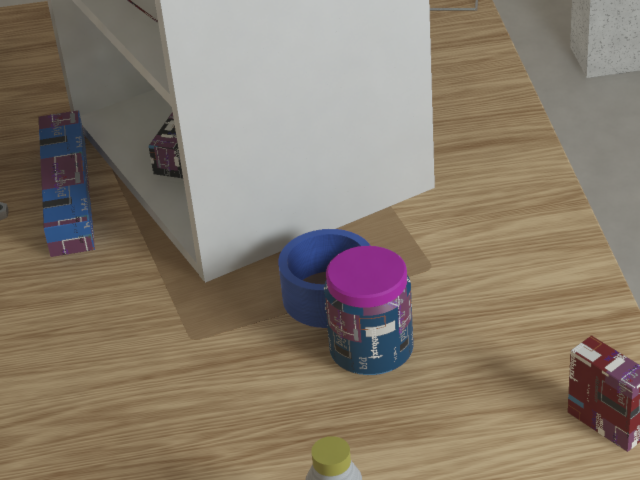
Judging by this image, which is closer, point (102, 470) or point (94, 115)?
point (102, 470)

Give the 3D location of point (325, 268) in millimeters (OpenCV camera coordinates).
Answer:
(6, 29, 1489)

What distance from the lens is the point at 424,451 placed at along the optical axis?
4.242 ft

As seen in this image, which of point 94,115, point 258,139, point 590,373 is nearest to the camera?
point 590,373

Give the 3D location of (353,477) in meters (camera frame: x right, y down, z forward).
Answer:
(0.026, 0.185, 1.157)

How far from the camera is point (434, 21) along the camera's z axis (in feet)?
6.09

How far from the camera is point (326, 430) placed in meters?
1.32

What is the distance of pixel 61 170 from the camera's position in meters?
1.59

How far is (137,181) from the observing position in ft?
5.29

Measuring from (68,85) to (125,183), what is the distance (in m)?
0.15

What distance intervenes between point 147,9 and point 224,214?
8.70 inches

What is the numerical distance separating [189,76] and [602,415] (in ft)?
1.56

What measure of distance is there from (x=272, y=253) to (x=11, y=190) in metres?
0.32

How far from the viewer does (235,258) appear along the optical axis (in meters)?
1.50

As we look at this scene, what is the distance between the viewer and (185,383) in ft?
4.53

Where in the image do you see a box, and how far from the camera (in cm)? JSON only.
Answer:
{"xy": [65, 184], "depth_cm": 157.4}

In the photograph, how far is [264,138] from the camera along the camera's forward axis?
1.43m

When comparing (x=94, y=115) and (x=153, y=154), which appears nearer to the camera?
(x=153, y=154)
